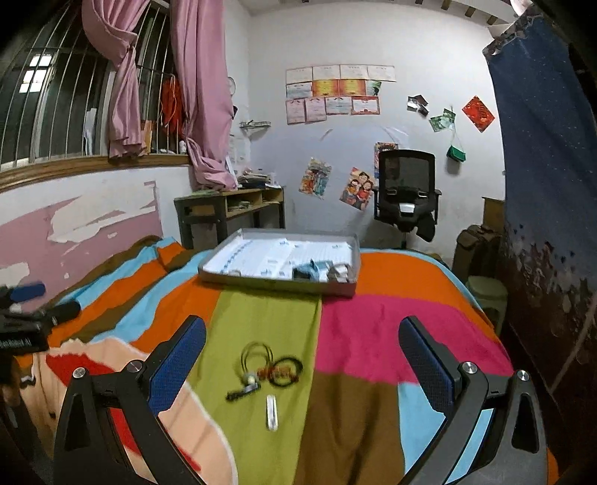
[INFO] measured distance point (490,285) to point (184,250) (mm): 1557
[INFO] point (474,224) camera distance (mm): 1935
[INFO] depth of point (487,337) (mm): 335
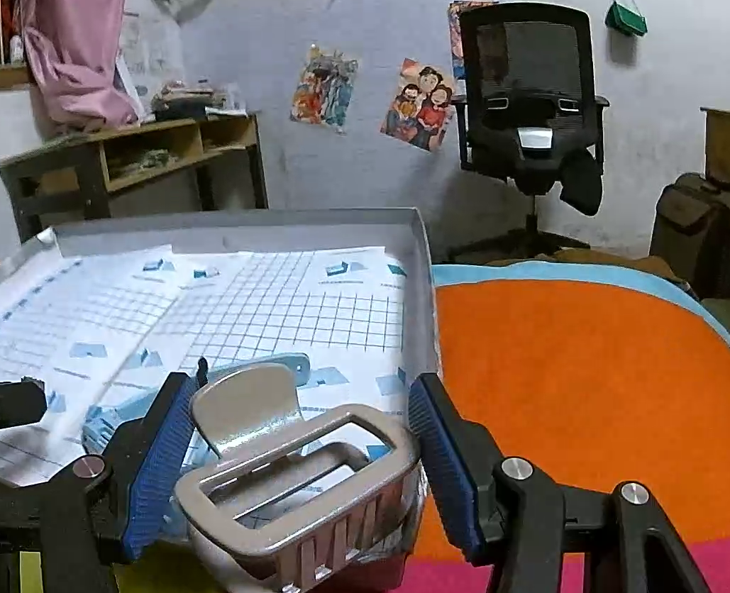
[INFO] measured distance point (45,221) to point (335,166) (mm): 1325
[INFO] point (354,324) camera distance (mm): 247
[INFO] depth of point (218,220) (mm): 333
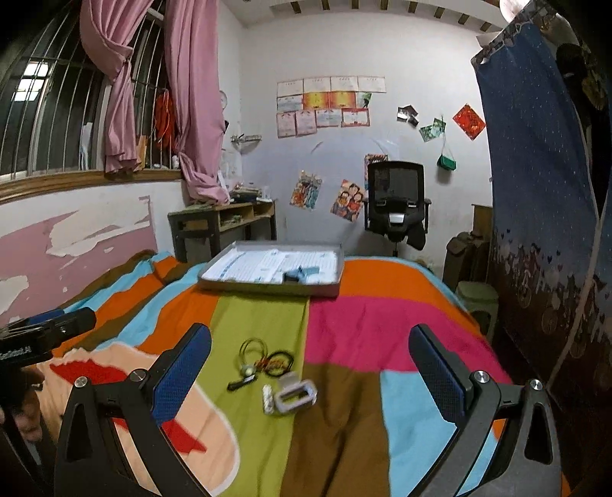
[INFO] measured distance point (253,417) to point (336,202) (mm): 2233
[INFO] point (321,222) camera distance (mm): 2422
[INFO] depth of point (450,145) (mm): 1923
